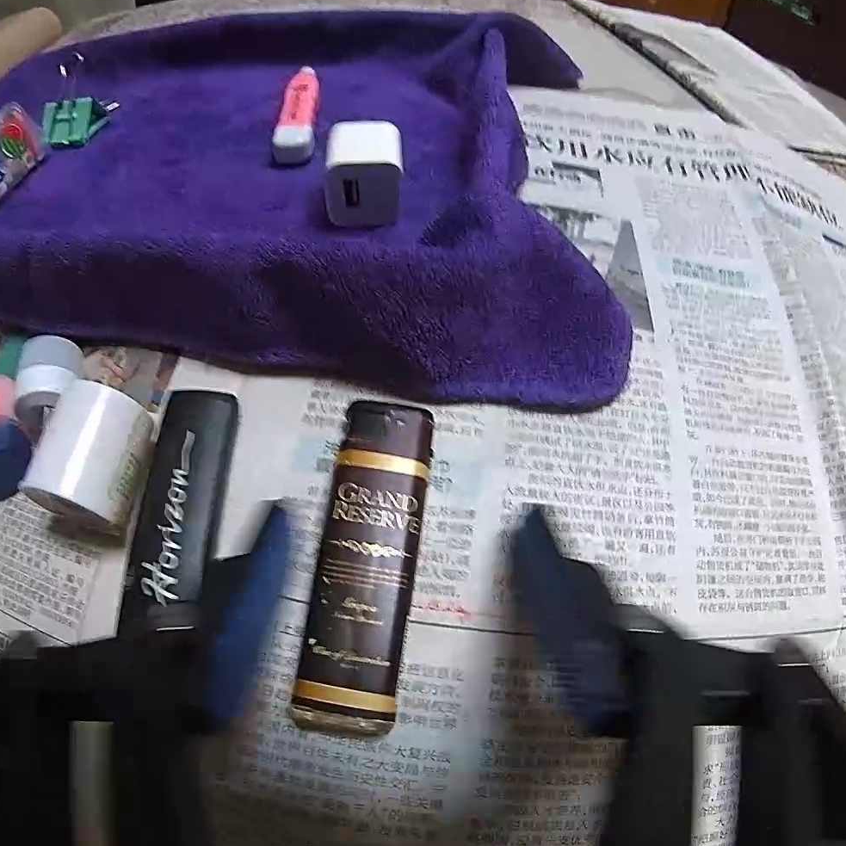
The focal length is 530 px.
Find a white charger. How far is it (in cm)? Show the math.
Position in the image: (363, 176)
Endpoints: (325, 174), (402, 174)
Apparent size = 402 − 325 = 77 px
Real size ≈ 2.5 cm
Depth = focal length × real size / apparent size = 530 × 2.5 / 77 = 17.2 cm
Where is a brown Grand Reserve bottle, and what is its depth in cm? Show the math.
Position in the image: (373, 522)
Endpoints: (316, 561), (414, 575)
Apparent size = √((414 − 316)² + (575 − 561)²) = 99 px
Real size ≈ 2.1 cm
Depth = focal length × real size / apparent size = 530 × 2.1 / 99 = 11.2 cm
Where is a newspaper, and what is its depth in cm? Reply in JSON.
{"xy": [808, 460], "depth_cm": 13.3}
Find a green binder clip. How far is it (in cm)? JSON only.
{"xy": [72, 118], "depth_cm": 22.0}
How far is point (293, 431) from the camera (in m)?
0.139
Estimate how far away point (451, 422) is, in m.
0.142
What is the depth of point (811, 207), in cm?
20.9
